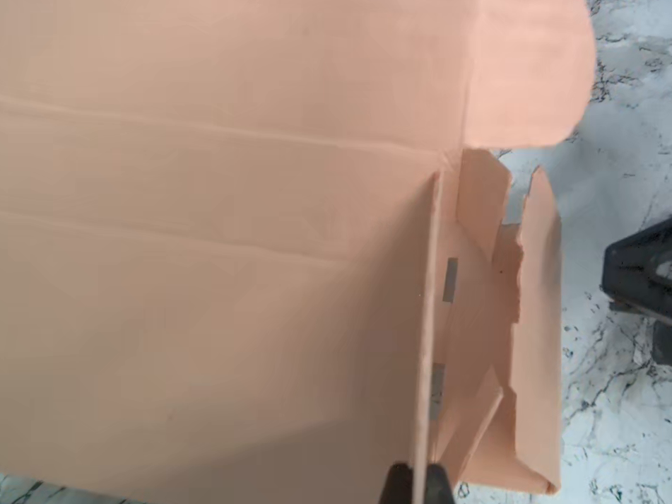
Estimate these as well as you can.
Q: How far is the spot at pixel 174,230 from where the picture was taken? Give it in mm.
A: 95 mm
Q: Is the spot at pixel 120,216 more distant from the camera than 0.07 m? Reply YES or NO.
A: YES
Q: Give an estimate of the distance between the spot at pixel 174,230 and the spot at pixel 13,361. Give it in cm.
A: 6.4 cm
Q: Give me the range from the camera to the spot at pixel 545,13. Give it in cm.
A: 6.8 cm
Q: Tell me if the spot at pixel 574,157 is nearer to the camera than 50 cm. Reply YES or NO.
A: YES
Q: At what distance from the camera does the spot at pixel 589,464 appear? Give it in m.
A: 0.178 m
